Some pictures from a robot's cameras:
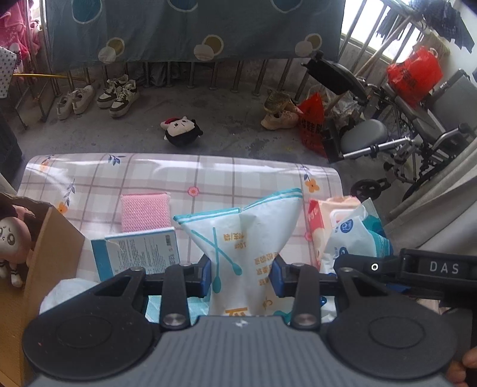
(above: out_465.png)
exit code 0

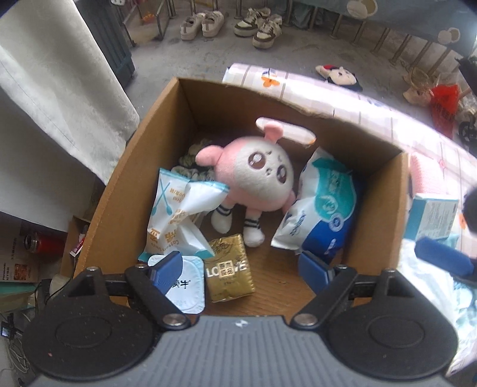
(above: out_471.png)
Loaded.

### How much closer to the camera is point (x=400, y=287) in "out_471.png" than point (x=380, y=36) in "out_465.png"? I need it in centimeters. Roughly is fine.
86cm

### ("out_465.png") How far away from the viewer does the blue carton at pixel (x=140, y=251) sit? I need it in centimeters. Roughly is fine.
30cm

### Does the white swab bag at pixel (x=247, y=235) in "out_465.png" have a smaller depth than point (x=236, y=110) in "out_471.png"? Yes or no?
Yes

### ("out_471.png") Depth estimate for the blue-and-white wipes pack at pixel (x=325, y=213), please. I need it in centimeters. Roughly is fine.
24cm

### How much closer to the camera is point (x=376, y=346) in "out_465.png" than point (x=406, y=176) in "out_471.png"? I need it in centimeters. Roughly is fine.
15cm

